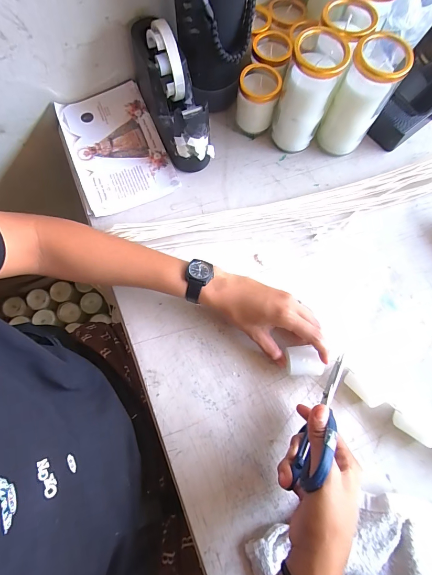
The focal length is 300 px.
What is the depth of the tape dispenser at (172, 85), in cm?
42.6
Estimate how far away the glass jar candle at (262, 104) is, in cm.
46.4
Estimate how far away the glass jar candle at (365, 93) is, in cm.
42.5
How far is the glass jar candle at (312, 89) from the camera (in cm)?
42.7
